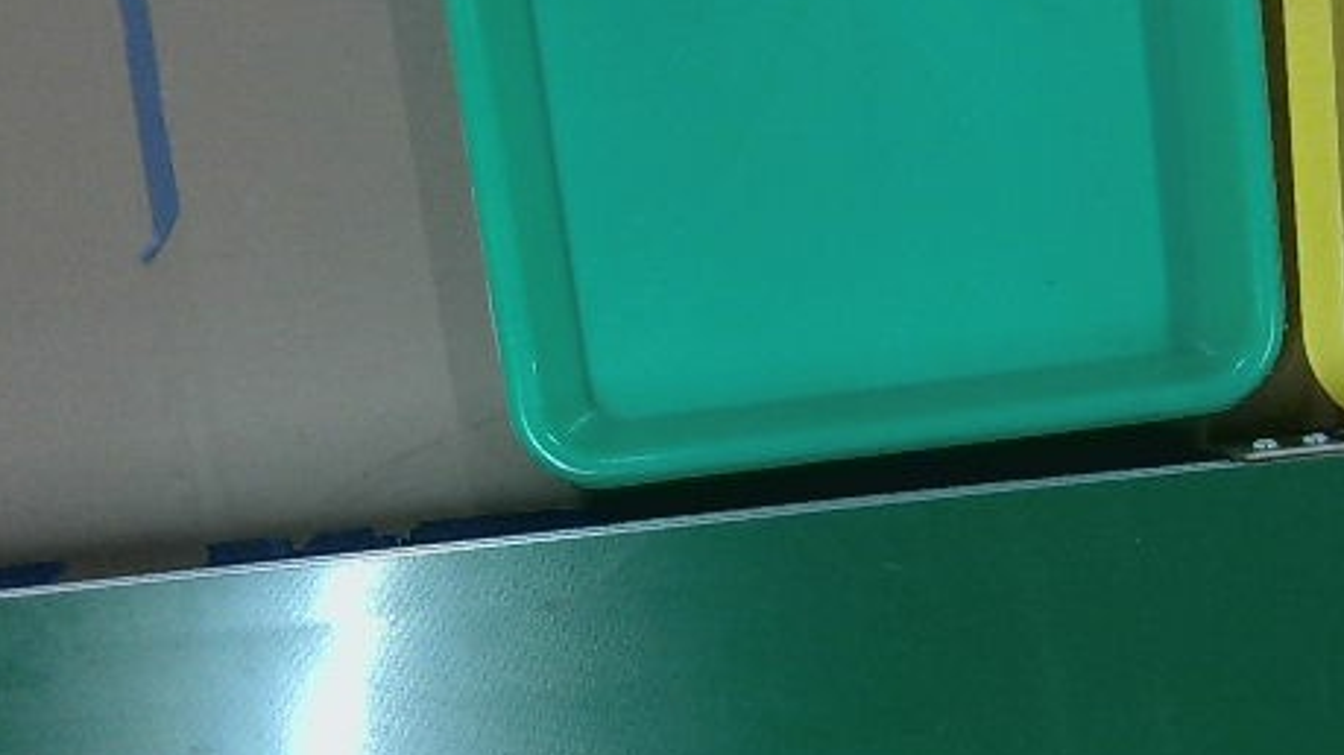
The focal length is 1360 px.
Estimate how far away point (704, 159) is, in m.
0.453
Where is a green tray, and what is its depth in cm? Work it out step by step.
Position in the image: (871, 153)
Opposite edges: (474, 176), (1265, 113)
Apparent span = sqrt((1265 - 474)**2 + (176 - 113)**2) = 794 px
True span ~ 25.1 cm
Distance = focal length * true span / apparent span = 1360 * 25.1 / 794 = 43.0 cm
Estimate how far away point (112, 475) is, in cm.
47.4
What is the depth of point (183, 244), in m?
0.462
